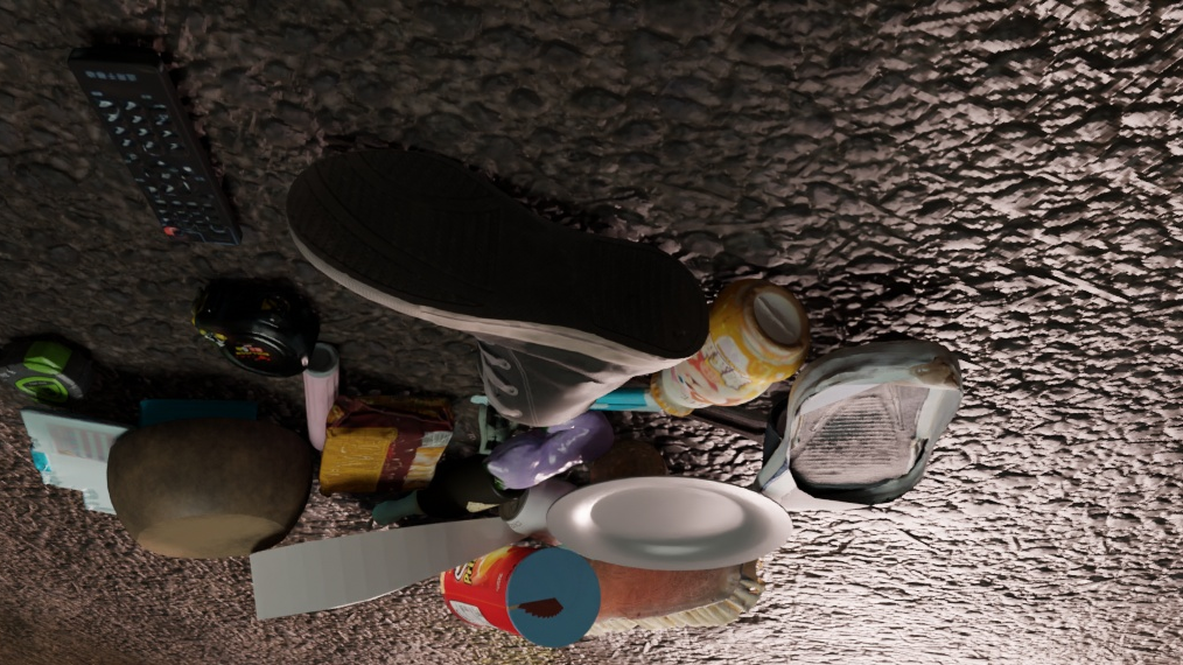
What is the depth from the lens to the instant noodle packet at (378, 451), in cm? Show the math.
Opposite edges: (324, 441), (450, 441)
Real size across the line of sight ≈ 9.8 cm
Apparent size = 450 − 324 = 126 px
Focal length ≈ 1070 px
Distance = focal length × real size ÷ apparent size = 1070 × 9.8 ÷ 126 = 83.2 cm
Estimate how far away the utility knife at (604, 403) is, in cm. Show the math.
Opposite edges: (469, 399), (652, 399)
Real size across the line of sight ≈ 12.7 cm
Apparent size = 652 − 469 = 183 px
Distance = focal length × real size ÷ apparent size = 1070 × 12.7 ÷ 183 = 74.3 cm
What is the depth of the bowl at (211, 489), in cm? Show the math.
Opposite edges: (107, 485), (312, 485)
Real size across the line of sight ≈ 16.5 cm
Apparent size = 312 − 107 = 205 px
Distance = focal length × real size ÷ apparent size = 1070 × 16.5 ÷ 205 = 86.1 cm
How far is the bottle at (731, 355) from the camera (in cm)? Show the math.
Opposite edges: (780, 286), (676, 416)
Real size across the line of sight ≈ 9.9 cm
Apparent size = √((780 − 676)² + (416 − 286)²) = 166 px
Distance = focal length × real size ÷ apparent size = 1070 × 9.9 ÷ 166 = 63.8 cm
